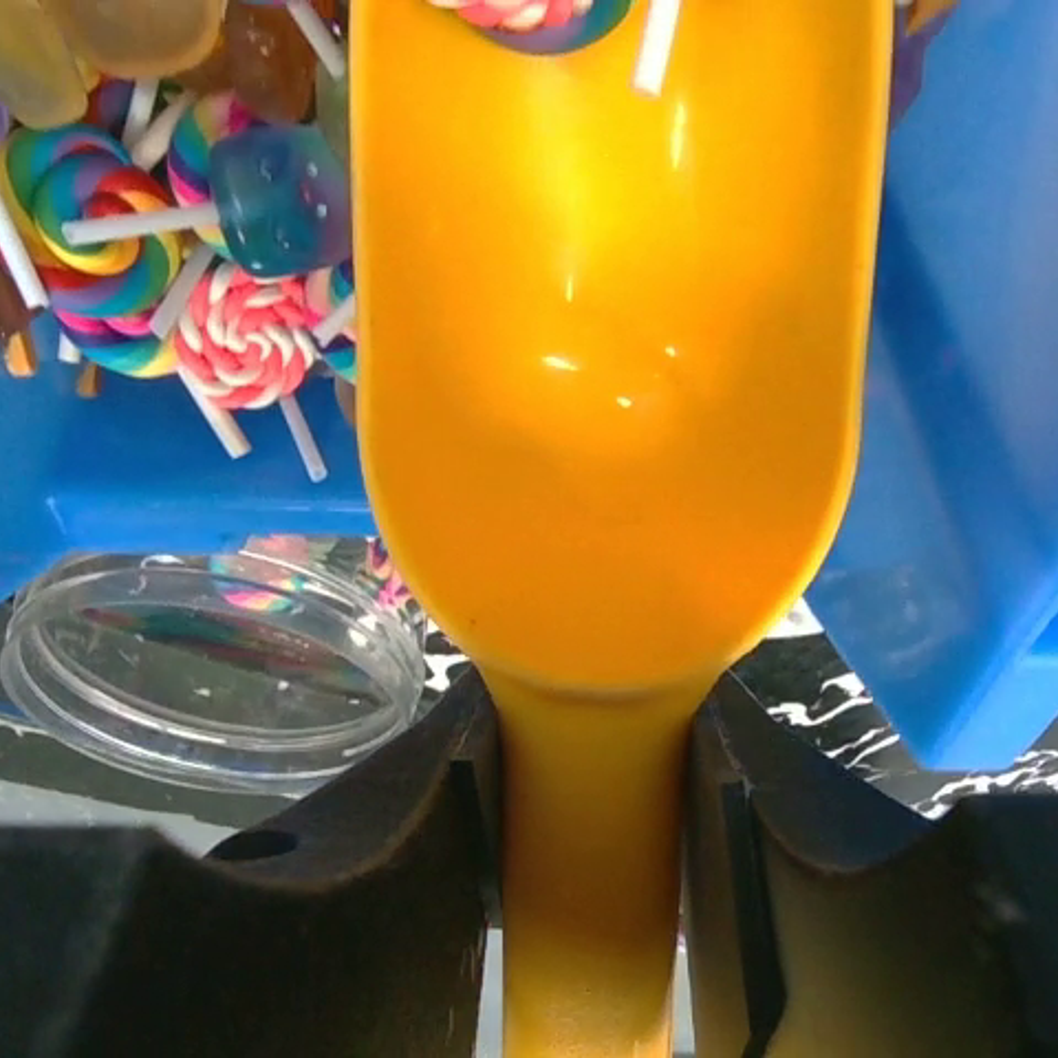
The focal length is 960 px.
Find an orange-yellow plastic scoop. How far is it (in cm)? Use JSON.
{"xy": [618, 236], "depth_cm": 12.0}
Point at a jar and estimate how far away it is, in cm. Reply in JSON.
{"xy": [221, 671], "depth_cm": 31.4}
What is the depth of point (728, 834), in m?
0.087
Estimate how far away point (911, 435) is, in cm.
11.5
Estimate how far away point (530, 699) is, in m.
0.110
